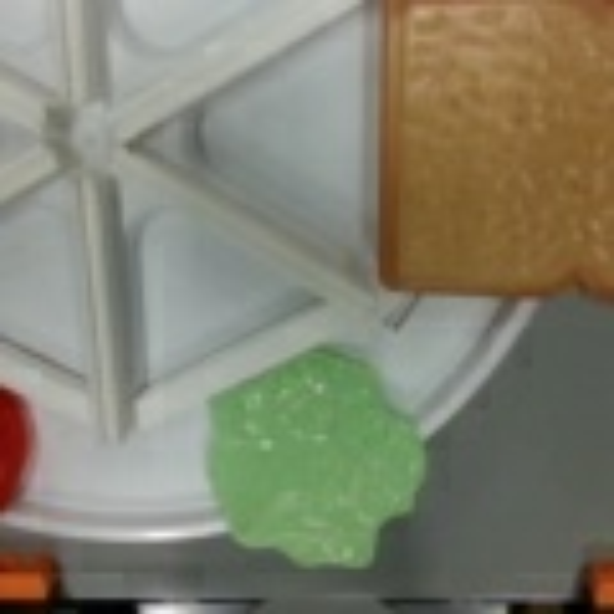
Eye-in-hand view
Please tell me the depth of the spot at <104, 381> as seen from the camera. Roughly is fine.
=> 230 millimetres.
Could you tell me how far apart the white divided round tray at <191, 207> and the spot at <330, 314> really are? Roughly is fine.
=> 52 millimetres.
Estimate the camera's range to the white divided round tray at <191, 207>. Roughly is fine.
=> 209 millimetres.
Between the spot at <130, 519> and the spot at <422, 171>, which is nearer the lens?
=> The spot at <422, 171>.
Estimate the camera's range to the spot at <278, 283>. Roughly is fine.
=> 238 millimetres.
Can you tell me which is farther away, the spot at <468, 248> or the spot at <524, 386>?
=> The spot at <524, 386>.
Please report the distance between the lens and the spot at <330, 314>. Roughly is fine.
=> 233 millimetres.
